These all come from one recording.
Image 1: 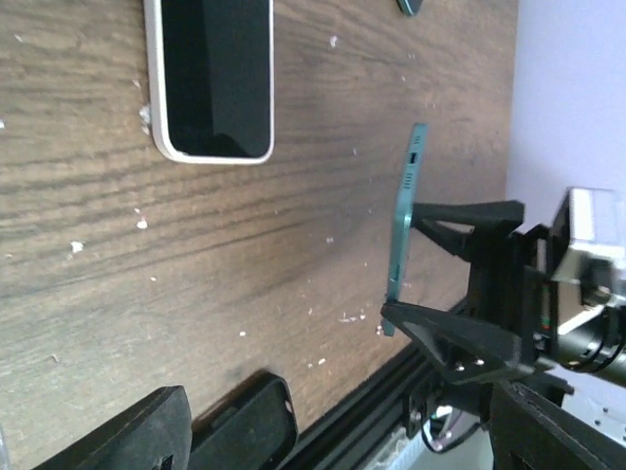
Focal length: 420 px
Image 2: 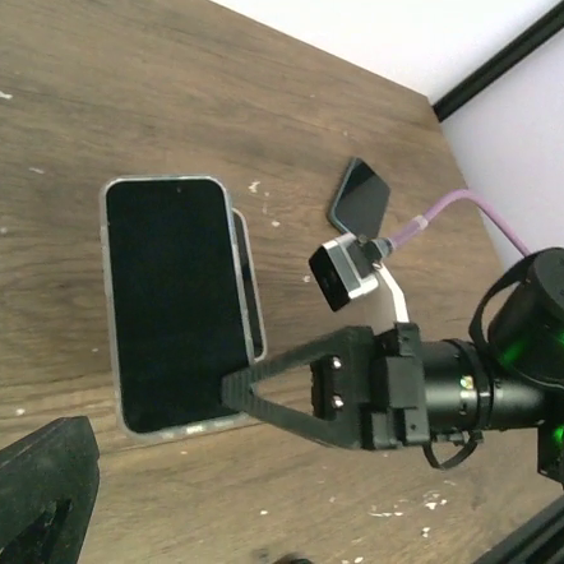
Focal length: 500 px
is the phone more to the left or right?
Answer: left
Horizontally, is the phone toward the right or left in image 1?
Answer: left
